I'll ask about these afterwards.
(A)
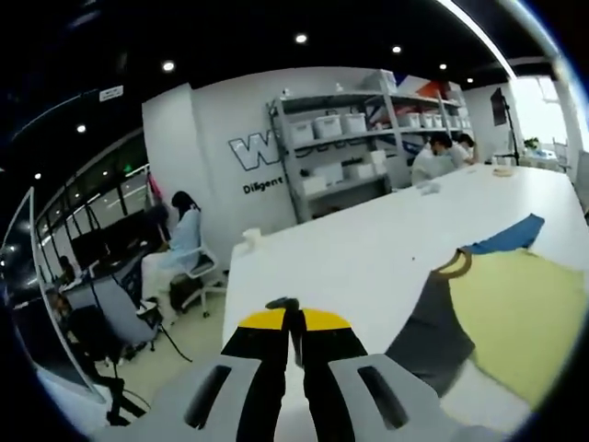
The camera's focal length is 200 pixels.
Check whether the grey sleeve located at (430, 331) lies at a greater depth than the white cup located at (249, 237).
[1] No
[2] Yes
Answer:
[1]
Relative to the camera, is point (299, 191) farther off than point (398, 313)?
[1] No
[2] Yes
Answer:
[2]
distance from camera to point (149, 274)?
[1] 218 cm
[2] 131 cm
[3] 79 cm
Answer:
[2]
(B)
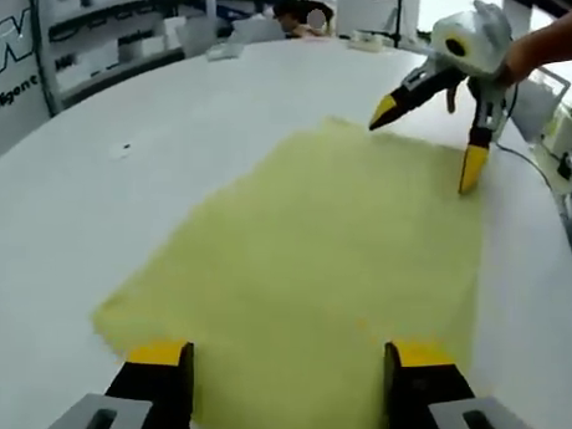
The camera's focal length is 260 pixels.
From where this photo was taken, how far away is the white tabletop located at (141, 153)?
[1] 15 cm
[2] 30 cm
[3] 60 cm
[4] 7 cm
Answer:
[2]
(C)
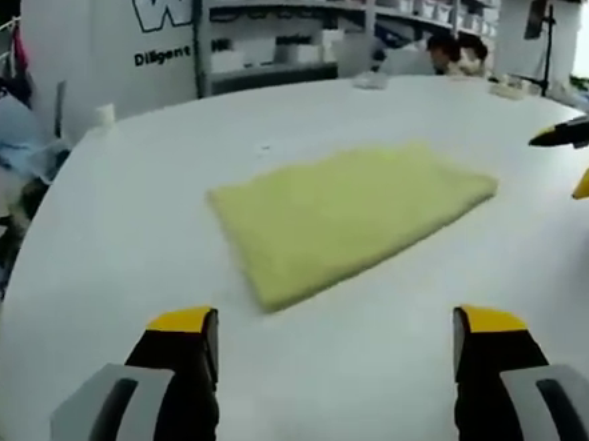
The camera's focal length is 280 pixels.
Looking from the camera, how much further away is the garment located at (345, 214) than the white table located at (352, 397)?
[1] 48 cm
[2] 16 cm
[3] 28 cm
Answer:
[2]
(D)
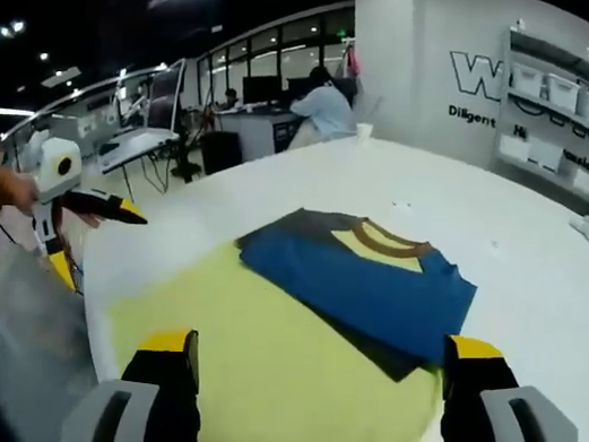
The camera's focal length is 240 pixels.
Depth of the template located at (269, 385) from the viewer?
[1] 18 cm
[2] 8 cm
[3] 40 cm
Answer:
[1]
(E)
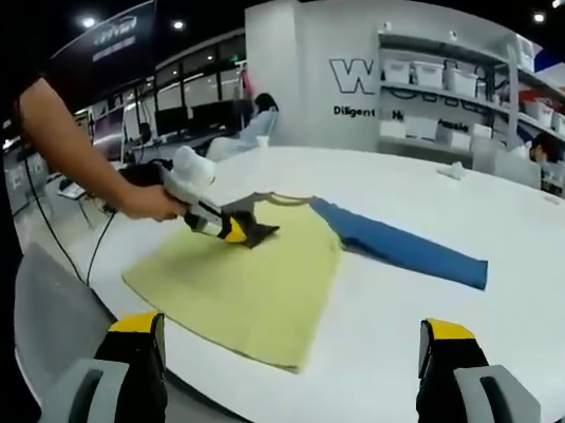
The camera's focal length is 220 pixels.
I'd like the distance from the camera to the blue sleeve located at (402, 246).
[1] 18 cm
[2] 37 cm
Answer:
[2]
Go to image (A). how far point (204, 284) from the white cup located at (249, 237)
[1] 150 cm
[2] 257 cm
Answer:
[1]
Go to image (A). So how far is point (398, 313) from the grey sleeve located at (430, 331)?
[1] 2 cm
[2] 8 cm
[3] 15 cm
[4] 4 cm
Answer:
[2]
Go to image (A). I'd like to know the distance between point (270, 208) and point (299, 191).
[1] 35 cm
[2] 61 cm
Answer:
[2]
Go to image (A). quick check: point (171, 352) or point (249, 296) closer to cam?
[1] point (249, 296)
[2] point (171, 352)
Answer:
[1]
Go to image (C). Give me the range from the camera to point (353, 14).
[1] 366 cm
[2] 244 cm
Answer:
[2]
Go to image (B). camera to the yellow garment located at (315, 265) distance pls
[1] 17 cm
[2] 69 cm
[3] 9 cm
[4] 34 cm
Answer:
[1]
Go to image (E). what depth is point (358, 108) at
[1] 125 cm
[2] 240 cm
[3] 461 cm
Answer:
[2]
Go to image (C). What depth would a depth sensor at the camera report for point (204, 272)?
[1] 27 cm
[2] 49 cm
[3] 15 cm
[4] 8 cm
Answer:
[1]
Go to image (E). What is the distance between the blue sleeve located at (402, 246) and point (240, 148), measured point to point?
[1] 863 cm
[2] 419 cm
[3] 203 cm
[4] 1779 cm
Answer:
[3]
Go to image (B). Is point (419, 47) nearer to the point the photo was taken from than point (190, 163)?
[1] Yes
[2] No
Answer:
[2]
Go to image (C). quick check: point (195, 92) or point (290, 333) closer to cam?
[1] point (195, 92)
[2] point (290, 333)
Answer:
[2]
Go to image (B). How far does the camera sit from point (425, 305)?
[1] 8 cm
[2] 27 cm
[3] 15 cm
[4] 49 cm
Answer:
[3]
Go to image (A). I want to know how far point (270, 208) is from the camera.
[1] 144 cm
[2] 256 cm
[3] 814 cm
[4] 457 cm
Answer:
[2]
